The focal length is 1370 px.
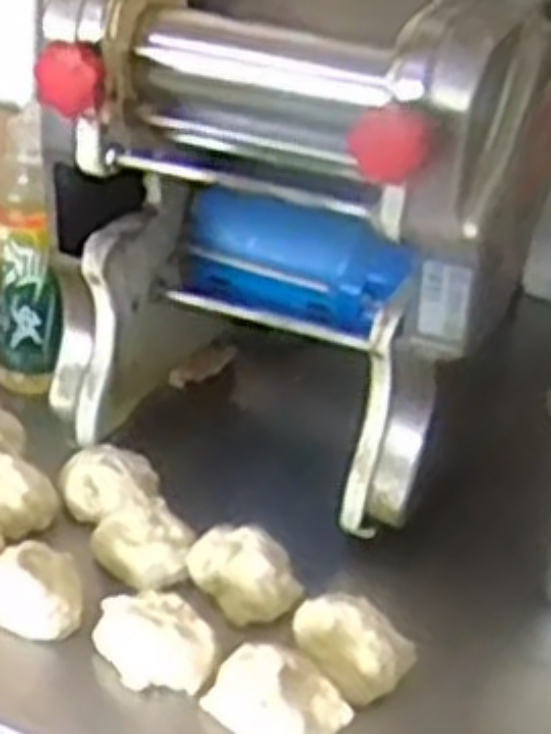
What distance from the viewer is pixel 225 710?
80.1 cm

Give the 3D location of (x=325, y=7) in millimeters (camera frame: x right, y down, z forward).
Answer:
(33, -248, 1002)

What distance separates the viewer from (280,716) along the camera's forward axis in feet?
2.577

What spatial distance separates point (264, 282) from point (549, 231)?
41.6 centimetres

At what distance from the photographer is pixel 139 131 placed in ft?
3.142

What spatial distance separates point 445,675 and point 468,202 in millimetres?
306

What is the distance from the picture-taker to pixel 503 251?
0.906 meters

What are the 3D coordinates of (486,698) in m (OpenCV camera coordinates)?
(0.139, 0.217, 0.889)

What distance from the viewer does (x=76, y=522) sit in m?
0.973

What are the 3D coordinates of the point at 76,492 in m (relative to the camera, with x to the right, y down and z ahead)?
(-0.142, 0.089, 0.970)

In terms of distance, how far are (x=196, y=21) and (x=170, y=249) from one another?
0.650 feet

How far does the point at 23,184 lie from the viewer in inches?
42.01

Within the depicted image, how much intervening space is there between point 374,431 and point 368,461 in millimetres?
22

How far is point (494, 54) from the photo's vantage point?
0.824 metres

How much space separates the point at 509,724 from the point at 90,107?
1.575 ft

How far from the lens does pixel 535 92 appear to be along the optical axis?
0.871 m

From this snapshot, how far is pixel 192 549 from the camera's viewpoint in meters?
0.909
